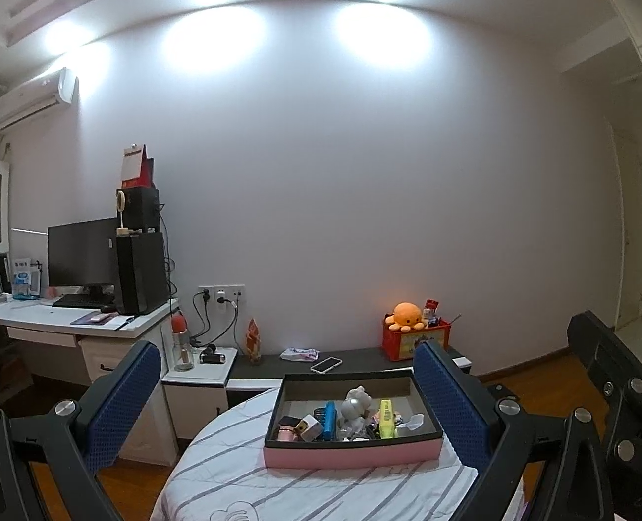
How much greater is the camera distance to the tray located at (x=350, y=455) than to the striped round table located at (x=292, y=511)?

8.4 centimetres

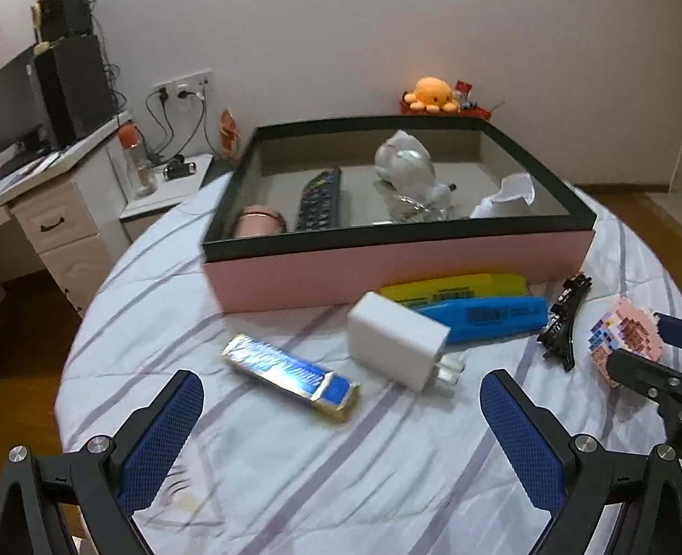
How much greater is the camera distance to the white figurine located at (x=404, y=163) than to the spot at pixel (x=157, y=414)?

21.0 centimetres

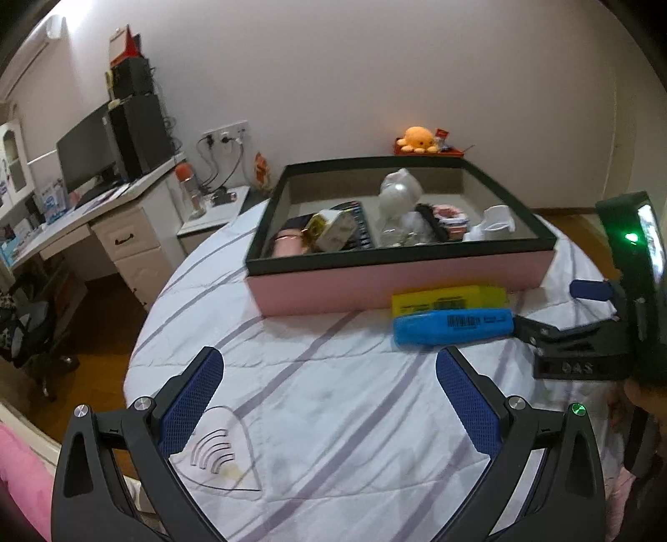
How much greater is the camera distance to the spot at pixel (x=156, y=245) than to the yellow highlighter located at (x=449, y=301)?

65.0 centimetres

